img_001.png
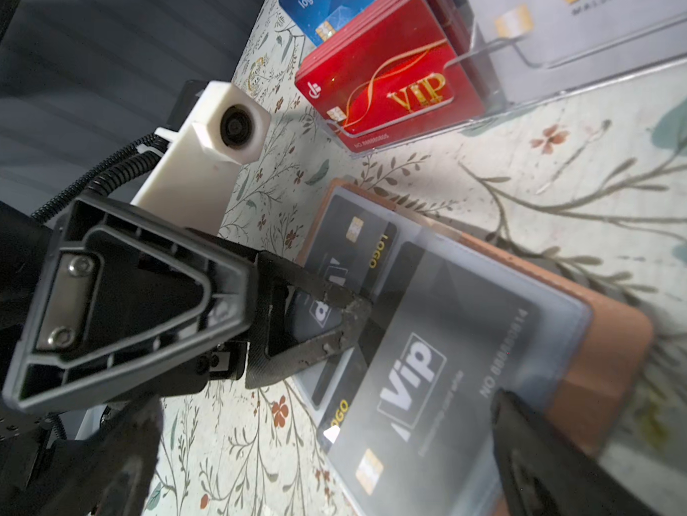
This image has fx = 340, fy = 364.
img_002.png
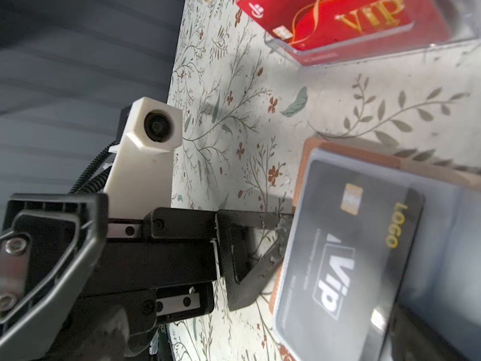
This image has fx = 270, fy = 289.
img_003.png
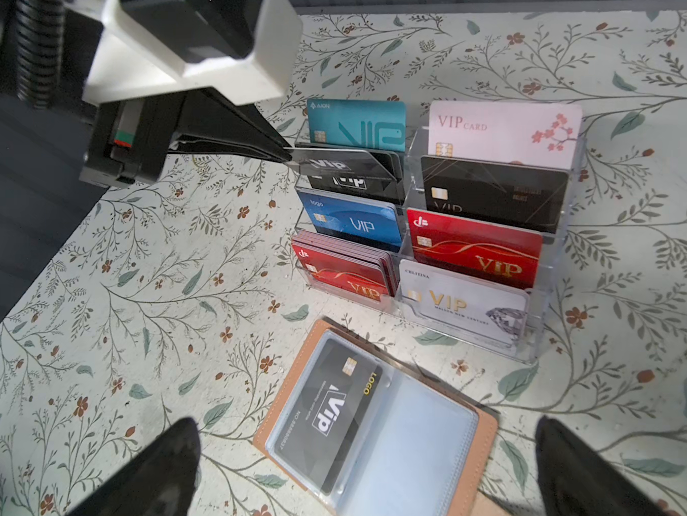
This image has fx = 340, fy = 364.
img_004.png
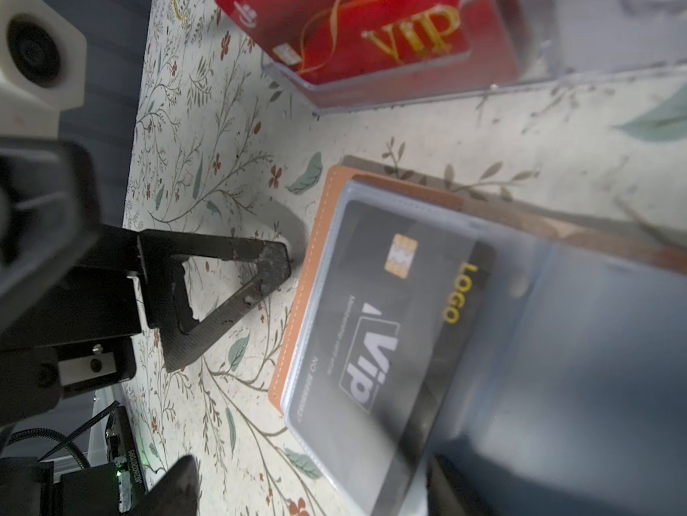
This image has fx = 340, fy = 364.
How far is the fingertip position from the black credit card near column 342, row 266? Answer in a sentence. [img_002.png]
The fingertips are 4.3 cm from the black credit card near column 342, row 266.
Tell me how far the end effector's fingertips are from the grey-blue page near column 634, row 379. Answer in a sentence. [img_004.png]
The grey-blue page near column 634, row 379 is 7.6 cm away.
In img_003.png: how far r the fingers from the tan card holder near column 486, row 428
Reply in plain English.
About 16.4 cm from the tan card holder near column 486, row 428.
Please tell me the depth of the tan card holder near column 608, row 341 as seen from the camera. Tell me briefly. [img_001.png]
Around 8.6 cm.
